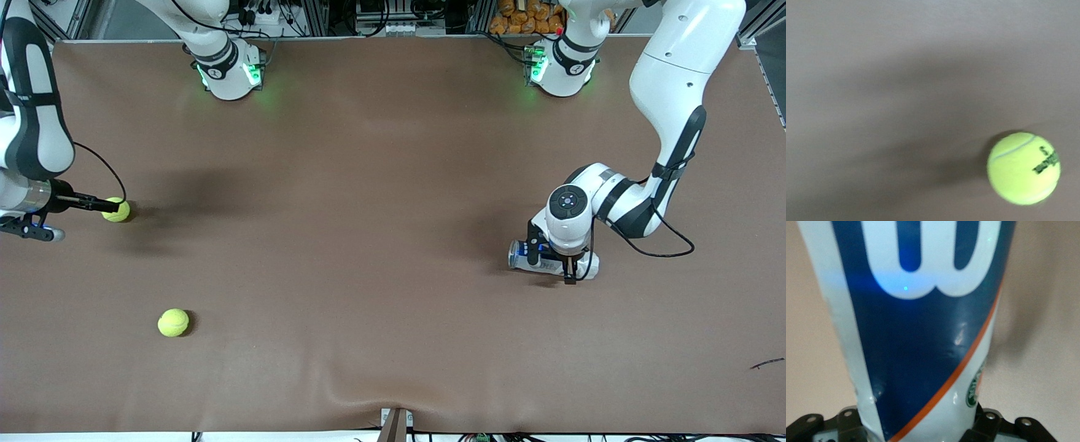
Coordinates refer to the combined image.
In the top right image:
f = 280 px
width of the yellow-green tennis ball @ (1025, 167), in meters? My estimate is 0.071 meters.
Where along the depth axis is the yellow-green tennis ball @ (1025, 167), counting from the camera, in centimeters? The camera is 25.1 centimeters from the yellow-green tennis ball @ (1025, 167).
